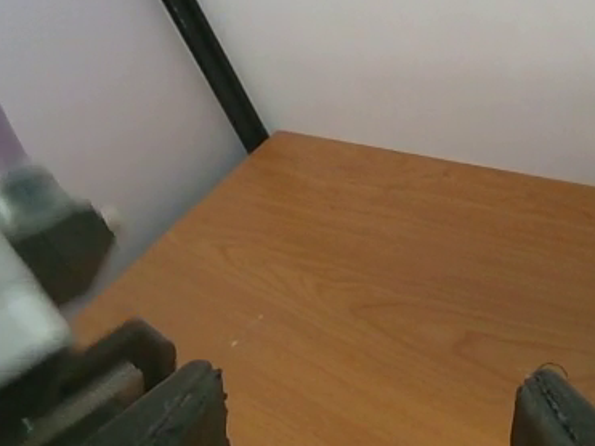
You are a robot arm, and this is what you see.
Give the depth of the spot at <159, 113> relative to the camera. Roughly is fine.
About 81 centimetres.
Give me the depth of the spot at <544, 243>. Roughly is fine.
About 53 centimetres.
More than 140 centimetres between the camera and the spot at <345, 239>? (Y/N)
N.
